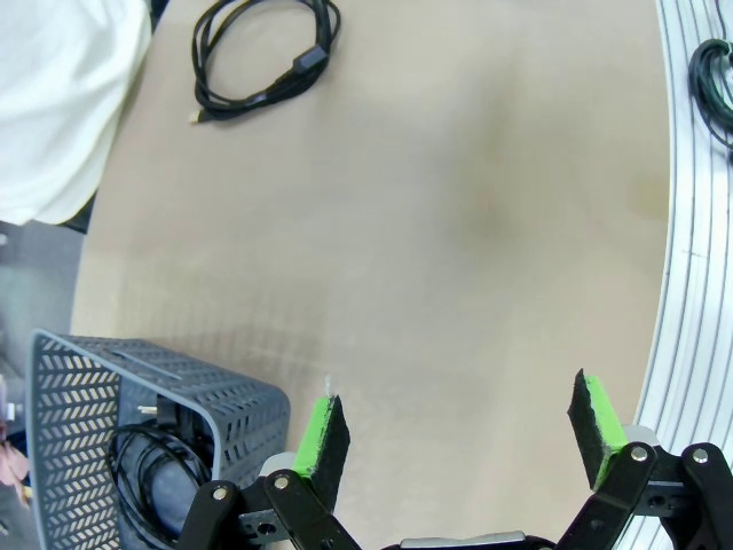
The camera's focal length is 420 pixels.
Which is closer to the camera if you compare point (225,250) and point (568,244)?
point (568,244)

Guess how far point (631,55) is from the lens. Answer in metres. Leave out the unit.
0.300

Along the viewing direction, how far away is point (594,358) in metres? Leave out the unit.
0.294

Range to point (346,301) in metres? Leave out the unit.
0.343

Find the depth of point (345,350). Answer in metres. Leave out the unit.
0.340

